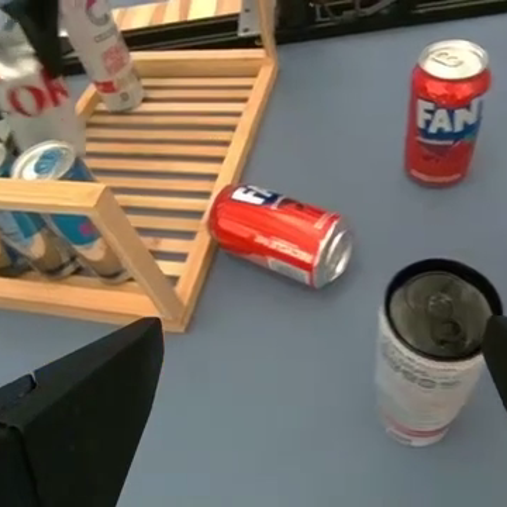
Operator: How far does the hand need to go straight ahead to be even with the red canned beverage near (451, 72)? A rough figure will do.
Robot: 12in from the fingertips.
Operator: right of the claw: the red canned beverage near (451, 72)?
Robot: Yes
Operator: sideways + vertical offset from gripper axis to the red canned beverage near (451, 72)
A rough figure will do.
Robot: The gripper should go 5in to the right and 3in up.
